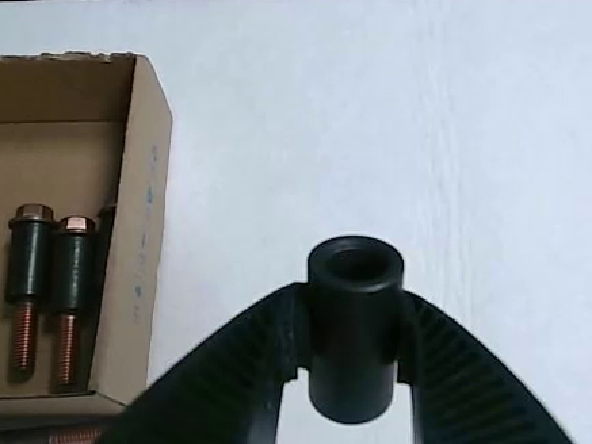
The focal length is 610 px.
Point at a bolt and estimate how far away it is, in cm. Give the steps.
Location: (30, 226)
Edges: (24, 377), (32, 205)
Span in pixels = sqrt((32 - 24)**2 + (377 - 205)**2) = 172 px
Real span ~ 7.8 cm
Depth = focal length * real span / span in pixels = 610 * 7.8 / 172 = 27.7 cm
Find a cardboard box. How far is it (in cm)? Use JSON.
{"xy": [67, 131], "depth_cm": 32.8}
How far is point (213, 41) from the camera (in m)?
0.36
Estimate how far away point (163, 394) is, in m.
0.10
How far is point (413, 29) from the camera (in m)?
0.36
